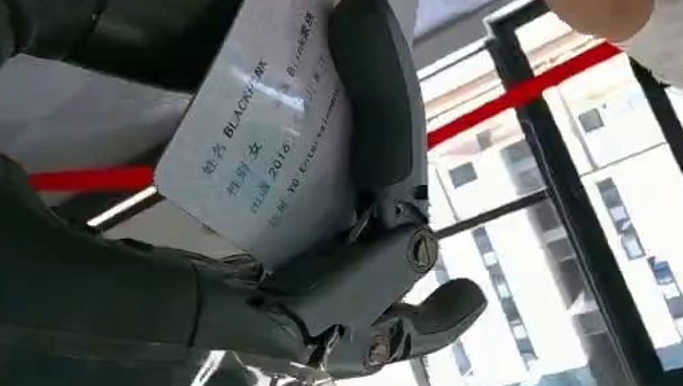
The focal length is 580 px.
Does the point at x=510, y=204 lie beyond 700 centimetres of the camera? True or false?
False
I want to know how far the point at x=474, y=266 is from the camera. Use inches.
About 146.2 inches
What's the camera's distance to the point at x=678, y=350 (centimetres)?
About 305.2 centimetres
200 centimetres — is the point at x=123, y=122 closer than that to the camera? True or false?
False
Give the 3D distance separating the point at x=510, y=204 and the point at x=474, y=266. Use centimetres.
About 46.3 centimetres
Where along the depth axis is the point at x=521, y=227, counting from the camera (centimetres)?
About 356.5 centimetres
